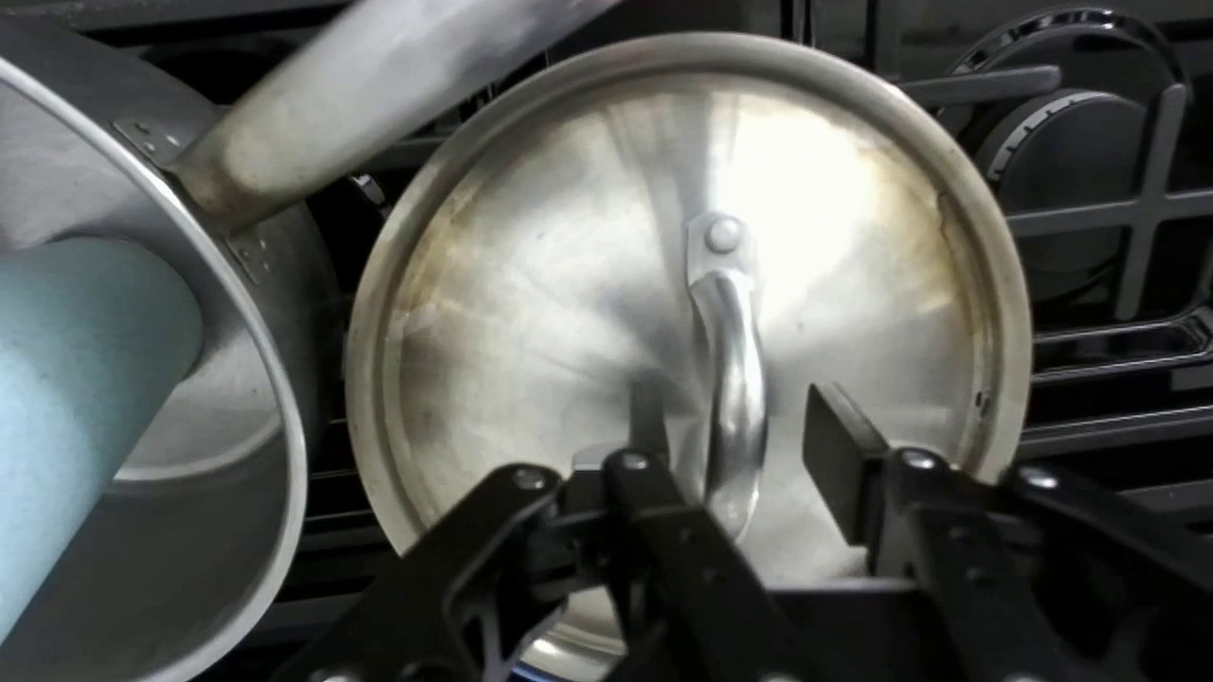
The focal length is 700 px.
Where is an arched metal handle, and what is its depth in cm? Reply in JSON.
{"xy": [717, 235], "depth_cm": 17.6}
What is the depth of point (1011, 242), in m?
0.188
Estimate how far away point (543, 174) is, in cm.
17.9
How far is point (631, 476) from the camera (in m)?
0.120
